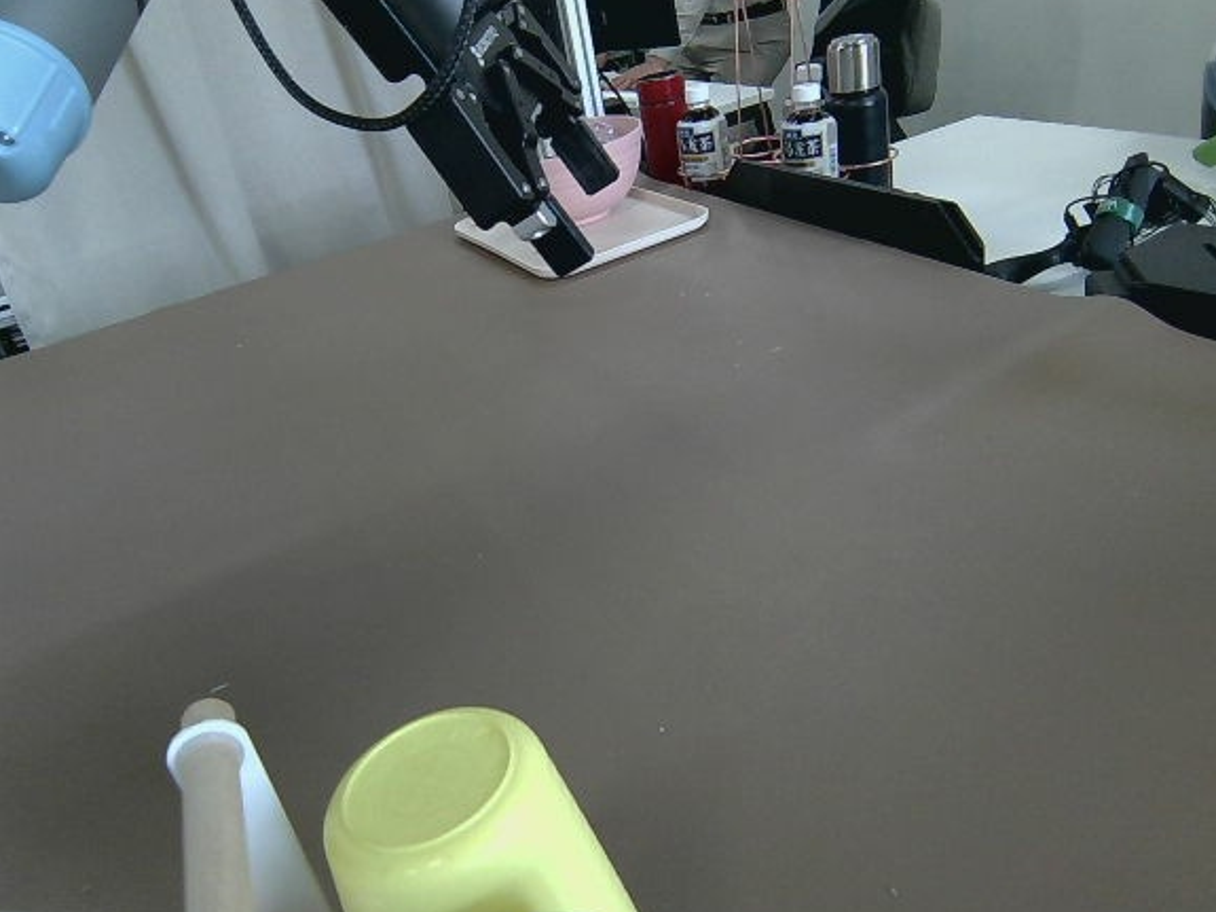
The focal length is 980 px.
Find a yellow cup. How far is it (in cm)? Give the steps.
Pixel: (457, 834)
Opposite edges: (326, 824), (586, 824)
Apparent span = 586 - 326 = 260 px
Real span ≈ 6.5 cm
Distance = focal length × real span / apparent span = 980 × 6.5 / 260 = 24.5 cm
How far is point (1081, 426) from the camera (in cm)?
60.1
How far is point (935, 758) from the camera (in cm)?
41.1
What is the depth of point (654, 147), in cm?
131.0
